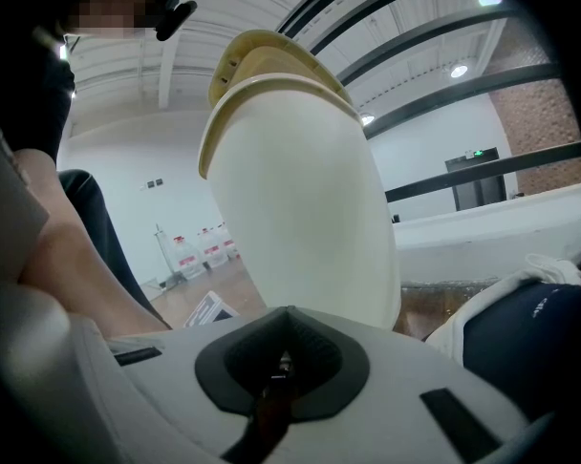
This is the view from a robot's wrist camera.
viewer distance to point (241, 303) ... 0.62m
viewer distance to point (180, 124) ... 1.92m
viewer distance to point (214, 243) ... 1.99m
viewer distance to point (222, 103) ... 0.11m
